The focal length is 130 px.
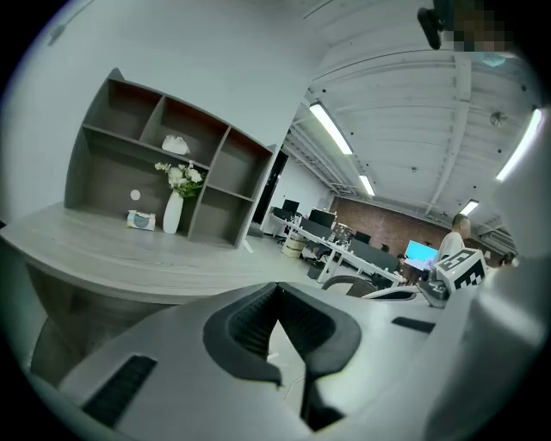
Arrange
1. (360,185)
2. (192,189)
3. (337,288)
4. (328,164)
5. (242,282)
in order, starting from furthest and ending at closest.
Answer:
1. (360,185)
2. (328,164)
3. (337,288)
4. (192,189)
5. (242,282)

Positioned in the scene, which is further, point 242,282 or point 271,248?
point 271,248

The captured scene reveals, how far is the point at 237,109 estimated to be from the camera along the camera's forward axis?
21.55 inches

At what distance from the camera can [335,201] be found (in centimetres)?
545.7

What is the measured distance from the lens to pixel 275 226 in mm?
4369

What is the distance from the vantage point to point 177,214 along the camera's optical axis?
1.654 ft

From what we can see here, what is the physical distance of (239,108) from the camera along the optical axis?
55.1 cm

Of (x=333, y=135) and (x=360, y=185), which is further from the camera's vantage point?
(x=360, y=185)

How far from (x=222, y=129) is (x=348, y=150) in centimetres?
234.9

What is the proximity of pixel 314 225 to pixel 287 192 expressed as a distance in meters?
1.976

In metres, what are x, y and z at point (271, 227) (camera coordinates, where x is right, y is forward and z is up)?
(-0.149, 4.304, -0.201)

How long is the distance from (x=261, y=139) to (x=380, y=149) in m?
2.864

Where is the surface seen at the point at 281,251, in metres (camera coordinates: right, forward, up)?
(0.131, 3.356, -0.793)

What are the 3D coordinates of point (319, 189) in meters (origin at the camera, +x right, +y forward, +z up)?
(1.763, 5.010, 1.324)

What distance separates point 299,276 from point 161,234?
2292 millimetres

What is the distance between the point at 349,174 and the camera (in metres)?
3.734

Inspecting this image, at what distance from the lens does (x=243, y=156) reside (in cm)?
66.0

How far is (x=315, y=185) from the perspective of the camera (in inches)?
192.11

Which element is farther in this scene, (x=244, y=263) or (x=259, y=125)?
(x=259, y=125)

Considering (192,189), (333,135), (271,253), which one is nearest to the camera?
(192,189)

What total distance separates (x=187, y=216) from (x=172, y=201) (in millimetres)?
129

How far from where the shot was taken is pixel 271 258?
2.691 meters

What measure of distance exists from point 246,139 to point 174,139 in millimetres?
317
